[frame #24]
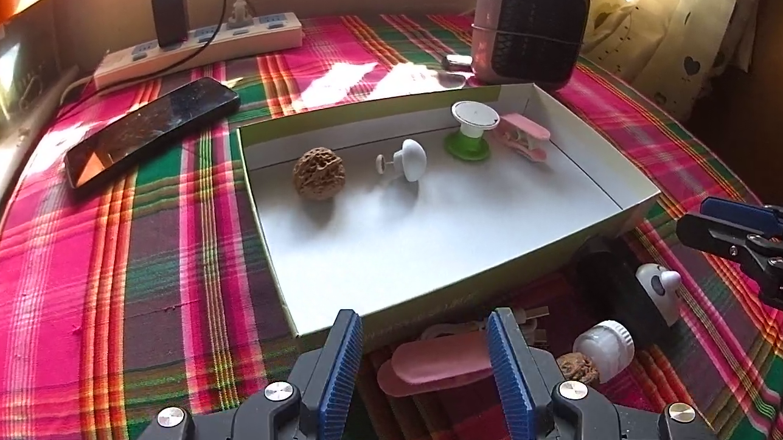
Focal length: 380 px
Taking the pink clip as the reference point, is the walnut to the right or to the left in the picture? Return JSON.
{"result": "left"}
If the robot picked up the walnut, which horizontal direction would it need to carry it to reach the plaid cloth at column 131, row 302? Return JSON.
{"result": "left"}
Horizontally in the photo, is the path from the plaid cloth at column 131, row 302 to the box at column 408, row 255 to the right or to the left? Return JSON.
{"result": "right"}
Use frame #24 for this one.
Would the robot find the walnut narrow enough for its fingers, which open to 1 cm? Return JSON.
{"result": false}
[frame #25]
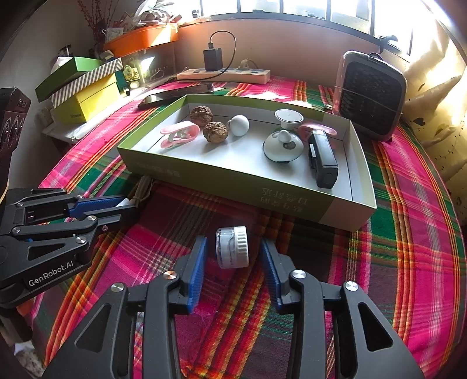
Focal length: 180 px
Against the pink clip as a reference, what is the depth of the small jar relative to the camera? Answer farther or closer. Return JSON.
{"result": "closer"}
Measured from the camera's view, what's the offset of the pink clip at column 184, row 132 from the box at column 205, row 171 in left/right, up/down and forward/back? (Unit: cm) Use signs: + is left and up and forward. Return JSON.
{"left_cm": 3.7, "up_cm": 5.8, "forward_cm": 6.7}
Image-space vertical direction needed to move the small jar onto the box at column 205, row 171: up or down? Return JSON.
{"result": "up"}
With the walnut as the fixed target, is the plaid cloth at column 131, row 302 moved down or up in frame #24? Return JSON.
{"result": "up"}
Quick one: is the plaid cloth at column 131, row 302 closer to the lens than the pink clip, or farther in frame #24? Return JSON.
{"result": "closer"}
